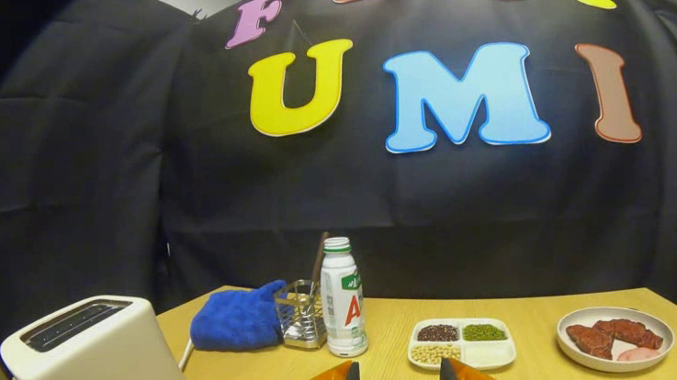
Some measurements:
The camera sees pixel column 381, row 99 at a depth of 68 cm.
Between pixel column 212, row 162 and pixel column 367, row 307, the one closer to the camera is pixel column 367, row 307.
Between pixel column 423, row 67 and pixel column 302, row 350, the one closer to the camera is pixel column 302, row 350.
